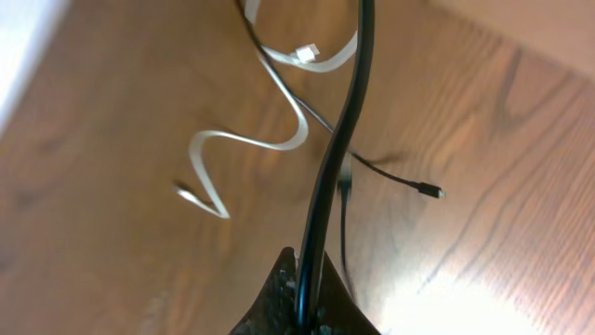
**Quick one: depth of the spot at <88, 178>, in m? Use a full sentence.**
Relative to the camera, the spot at <88, 178> sits at a depth of 0.386 meters.

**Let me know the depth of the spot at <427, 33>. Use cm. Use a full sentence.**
From where the picture was taken, the spot at <427, 33> is about 35.2 centimeters away.

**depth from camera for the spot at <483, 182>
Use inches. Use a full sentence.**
The spot at <483, 182> has a depth from the camera of 13.7 inches.

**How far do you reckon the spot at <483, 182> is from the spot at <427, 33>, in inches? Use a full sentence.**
The straight-line distance between the spot at <483, 182> and the spot at <427, 33> is 7.4 inches.

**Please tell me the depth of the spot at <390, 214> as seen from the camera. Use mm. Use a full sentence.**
Along the camera's viewing axis, the spot at <390, 214> is 356 millimeters out.

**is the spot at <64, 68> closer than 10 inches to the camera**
no

